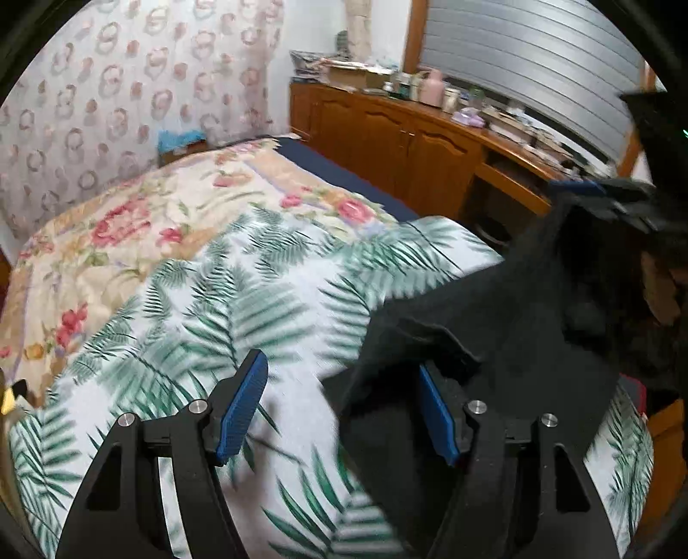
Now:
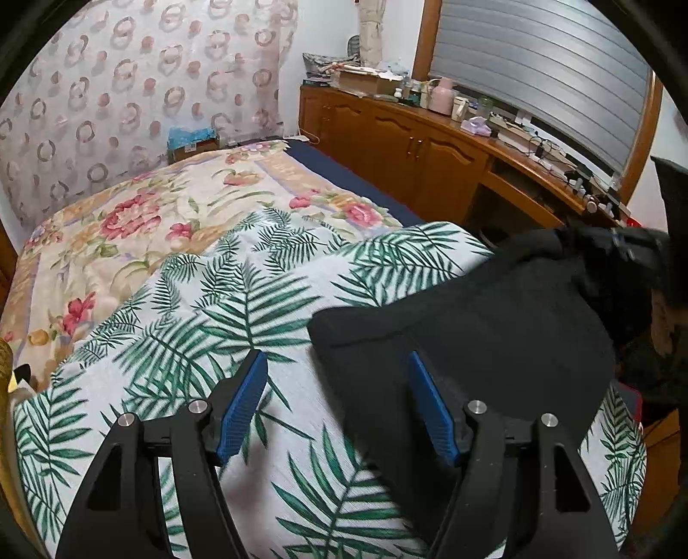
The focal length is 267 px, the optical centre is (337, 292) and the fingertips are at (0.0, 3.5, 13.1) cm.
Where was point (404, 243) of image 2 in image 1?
[398, 243]
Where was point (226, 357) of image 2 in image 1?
[208, 377]
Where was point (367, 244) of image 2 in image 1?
[358, 246]
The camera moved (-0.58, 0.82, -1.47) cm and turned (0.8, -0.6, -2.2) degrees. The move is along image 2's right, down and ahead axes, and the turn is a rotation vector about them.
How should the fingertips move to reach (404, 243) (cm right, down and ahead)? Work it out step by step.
In image 1: (398, 243)
Lens distortion: small
With the camera's turn undone = (398, 243) rotated by (-0.8, 0.6, 2.2) degrees = (403, 249)
Disparity in y = 249 - 243 = 6 px, too small to triangulate
Depth by eye ≈ 25.2 cm
Right of the camera ≈ 6.6 cm
Down from the camera ≈ -4.8 cm
Offset = (right, down, depth) - fingertips = (6.6, -4.8, 25.2) - (0.0, 3.5, 13.1) = (6.6, -8.3, 12.1) cm
Is that point where the fingertips would close? no
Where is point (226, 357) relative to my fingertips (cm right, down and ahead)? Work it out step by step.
In image 1: (208, 377)
Lens distortion: too large to triangulate
Depth by eye ≈ 15.7 cm
Right of the camera ≈ -7.1 cm
Down from the camera ≈ 4.2 cm
Offset = (right, down, depth) - fingertips = (-7.1, 4.2, 15.7) - (0.0, 3.5, 13.1) = (-7.1, 0.7, 2.6) cm
Is that point where the fingertips would close? no
